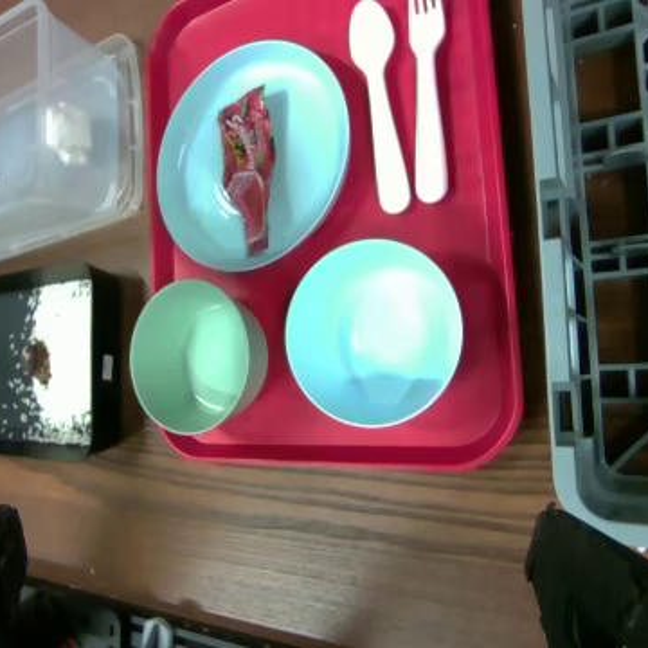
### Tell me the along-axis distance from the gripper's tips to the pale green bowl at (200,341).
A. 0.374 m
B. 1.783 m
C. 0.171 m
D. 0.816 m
A

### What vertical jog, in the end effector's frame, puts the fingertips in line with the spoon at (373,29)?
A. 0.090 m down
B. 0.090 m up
B

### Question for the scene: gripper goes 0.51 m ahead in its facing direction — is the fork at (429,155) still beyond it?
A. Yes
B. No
B

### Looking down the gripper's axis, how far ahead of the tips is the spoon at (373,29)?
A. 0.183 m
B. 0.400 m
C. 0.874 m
B

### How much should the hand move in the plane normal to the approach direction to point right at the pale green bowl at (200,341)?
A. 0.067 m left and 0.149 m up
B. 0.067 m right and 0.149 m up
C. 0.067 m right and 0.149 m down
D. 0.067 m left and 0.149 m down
D

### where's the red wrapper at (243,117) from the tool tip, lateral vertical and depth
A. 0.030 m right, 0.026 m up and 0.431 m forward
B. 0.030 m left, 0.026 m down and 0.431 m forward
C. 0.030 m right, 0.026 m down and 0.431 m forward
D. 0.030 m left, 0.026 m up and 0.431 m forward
D

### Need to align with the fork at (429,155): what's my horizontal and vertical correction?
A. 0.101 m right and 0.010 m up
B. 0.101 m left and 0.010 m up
A

